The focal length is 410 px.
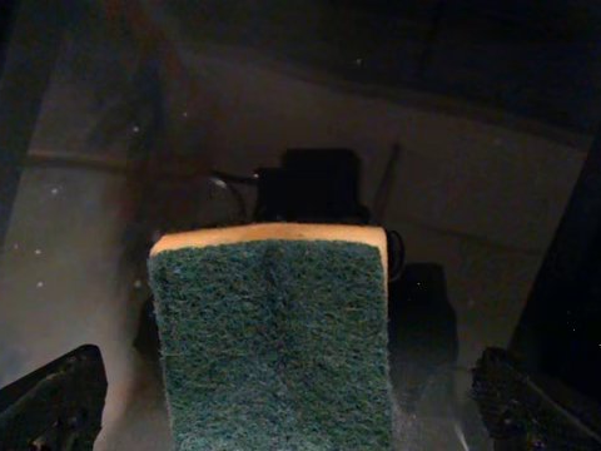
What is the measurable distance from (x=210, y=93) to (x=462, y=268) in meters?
0.083

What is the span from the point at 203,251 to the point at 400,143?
0.059 metres

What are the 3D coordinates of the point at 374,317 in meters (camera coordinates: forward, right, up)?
(0.089, 0.016, -0.020)

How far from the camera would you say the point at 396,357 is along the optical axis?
0.373 ft

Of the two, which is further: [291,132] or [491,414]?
[291,132]

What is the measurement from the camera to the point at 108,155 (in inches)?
4.34

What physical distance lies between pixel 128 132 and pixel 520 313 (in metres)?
0.118

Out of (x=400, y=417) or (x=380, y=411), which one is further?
(x=400, y=417)

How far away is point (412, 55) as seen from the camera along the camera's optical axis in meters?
0.108

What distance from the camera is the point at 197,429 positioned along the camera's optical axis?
0.303 feet

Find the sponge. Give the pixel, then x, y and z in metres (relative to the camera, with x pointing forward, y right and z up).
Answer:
(272, 326), at (0.090, -0.006, -0.022)

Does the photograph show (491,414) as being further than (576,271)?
No

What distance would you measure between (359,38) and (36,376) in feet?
0.350

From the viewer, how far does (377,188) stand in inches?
4.34

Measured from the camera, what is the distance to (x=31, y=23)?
4.22 inches

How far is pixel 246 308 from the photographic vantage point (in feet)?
0.295

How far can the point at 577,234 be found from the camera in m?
0.111

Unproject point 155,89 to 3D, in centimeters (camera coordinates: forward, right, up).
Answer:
(10.9, -3.9, 3.7)
